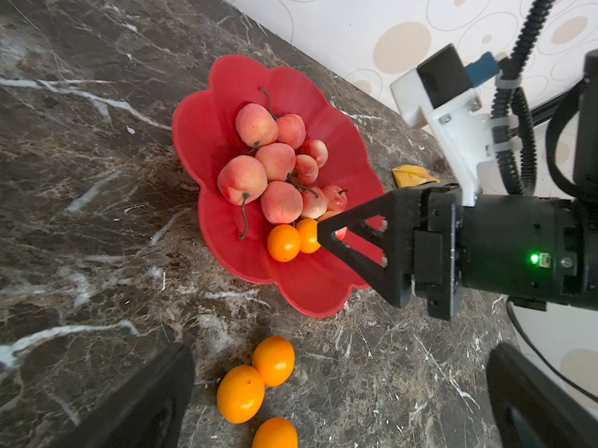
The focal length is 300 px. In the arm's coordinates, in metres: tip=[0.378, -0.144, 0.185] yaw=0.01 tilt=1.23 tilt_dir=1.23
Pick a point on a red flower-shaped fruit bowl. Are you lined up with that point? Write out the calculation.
Red flower-shaped fruit bowl: pixel (314, 281)
Going straight down, the gripper lands at: (154, 390)
Gap right in the picture: about 0.108 m
Gap up in the picture: about 0.087 m
Picture right, in the arm's axes = (cos(yaw), sin(yaw)) = (cos(0.01), sin(0.01)) = (1.000, 0.010)
Picture up, in the arm's axes = (-sin(yaw), cos(yaw)) = (-0.010, 1.000)
Move = gap right * picture right + gap up * picture up = 0.108 * (1.000, 0.010) + 0.087 * (-0.010, 1.000) = (0.107, 0.088) m
New position = tip + move = (0.378, -0.144) + (0.107, 0.088) = (0.485, -0.056) m
Distance to move = sqrt(0.107^2 + 0.088^2) = 0.139 m
Lined up (within 0.02 m)? 0.139 >= 0.02, so no
